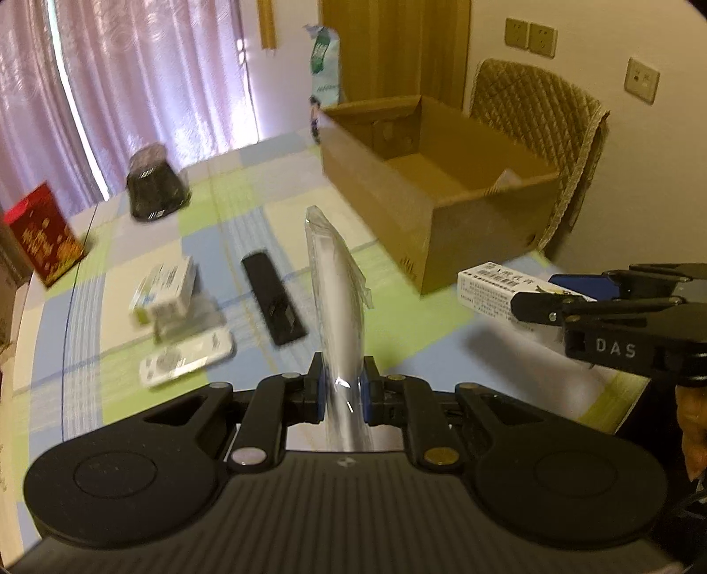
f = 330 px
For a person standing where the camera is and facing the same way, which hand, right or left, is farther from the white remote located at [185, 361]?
right

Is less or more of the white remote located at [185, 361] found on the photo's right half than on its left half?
less

